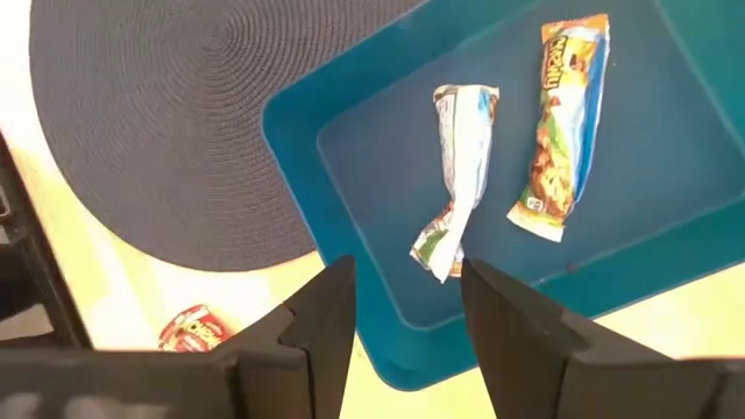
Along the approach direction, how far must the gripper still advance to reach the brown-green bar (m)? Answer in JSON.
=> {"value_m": 0.122}
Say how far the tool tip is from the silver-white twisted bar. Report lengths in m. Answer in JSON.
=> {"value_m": 0.132}
